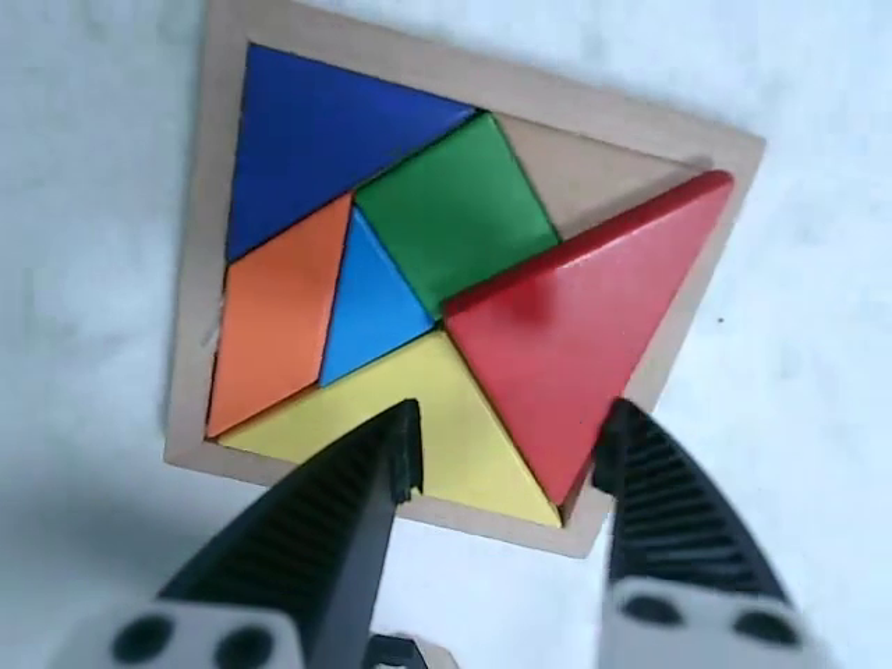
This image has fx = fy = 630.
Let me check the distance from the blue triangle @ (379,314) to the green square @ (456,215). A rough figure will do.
Approximately 3 centimetres.
